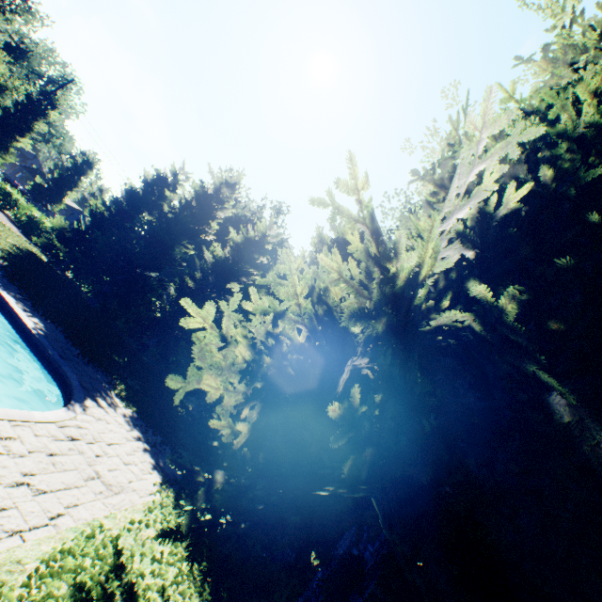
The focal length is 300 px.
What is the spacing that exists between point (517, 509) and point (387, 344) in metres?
3.07

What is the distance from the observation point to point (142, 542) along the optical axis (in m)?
5.39

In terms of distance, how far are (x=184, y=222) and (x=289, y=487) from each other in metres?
20.0

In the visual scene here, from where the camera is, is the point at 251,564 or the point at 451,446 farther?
the point at 251,564

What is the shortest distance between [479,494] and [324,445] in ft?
8.66

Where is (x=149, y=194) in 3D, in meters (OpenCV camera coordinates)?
(-11.41, -8.02, 22.61)

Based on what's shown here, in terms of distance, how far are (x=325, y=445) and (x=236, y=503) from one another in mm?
1686

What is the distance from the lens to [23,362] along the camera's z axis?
9062mm

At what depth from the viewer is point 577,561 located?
4535mm

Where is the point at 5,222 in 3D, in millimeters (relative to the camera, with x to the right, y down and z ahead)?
(-21683, -5757, 22062)

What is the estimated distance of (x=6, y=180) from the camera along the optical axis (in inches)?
2170

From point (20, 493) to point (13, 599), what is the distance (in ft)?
5.26

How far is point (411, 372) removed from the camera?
3922 mm

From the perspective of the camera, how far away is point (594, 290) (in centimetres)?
348

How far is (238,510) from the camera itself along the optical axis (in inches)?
172

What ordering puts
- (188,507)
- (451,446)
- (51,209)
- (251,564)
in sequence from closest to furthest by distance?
(451,446) < (188,507) < (251,564) < (51,209)

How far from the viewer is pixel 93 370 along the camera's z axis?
10.7m

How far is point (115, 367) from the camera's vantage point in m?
12.7

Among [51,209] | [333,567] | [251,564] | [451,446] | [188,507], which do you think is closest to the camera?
[451,446]

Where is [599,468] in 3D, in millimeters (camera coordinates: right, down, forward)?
(2413, 1356, 2432)

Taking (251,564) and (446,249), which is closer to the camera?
(446,249)

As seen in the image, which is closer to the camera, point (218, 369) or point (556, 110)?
point (218, 369)

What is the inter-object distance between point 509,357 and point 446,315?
754 mm
